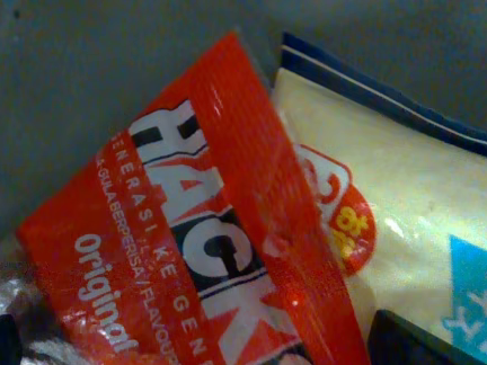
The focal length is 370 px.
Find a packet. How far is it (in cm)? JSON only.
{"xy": [437, 207], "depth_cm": 8.8}
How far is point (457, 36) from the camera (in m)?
0.103
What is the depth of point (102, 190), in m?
0.093
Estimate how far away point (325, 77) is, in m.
0.108
